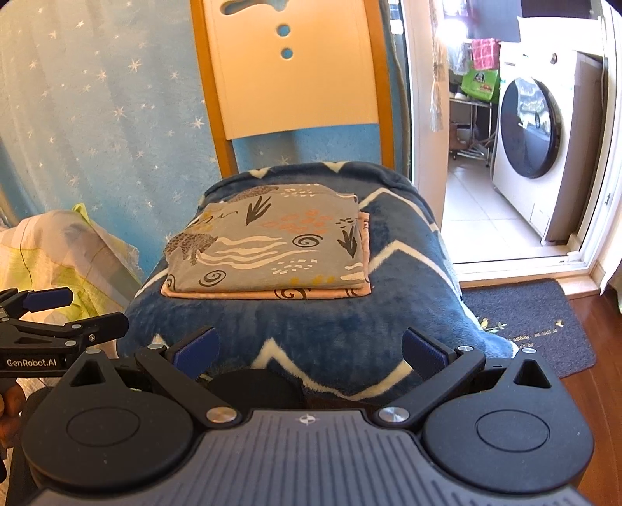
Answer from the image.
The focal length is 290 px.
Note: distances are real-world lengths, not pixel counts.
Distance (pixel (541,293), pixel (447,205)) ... 76 cm
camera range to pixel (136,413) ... 5 cm
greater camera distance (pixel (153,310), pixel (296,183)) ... Pixel (296,183)
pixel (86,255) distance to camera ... 50 cm
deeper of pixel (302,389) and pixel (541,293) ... Pixel (541,293)
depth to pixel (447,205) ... 142 cm
